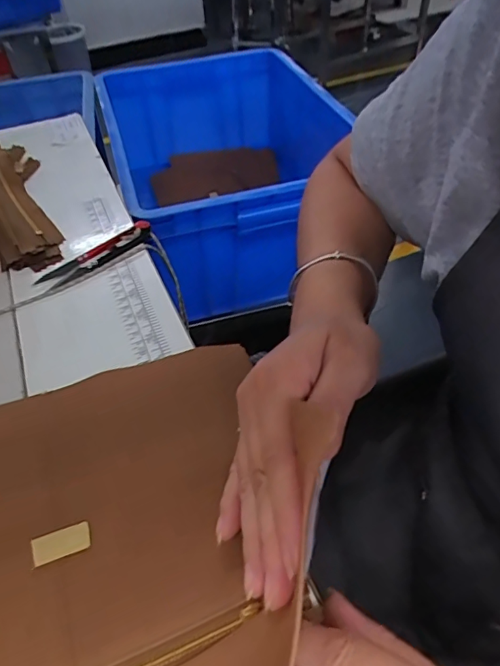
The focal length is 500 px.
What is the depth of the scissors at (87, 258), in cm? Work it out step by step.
Opposite edges: (37, 285), (147, 221)
True span across the view ≈ 10.7 cm
Span in pixels = √((147 - 37)² + (285 - 221)²) = 127 px
Distance from the camera = focal length · true span / span in pixels = 500 · 10.7 / 127 = 42.1 cm
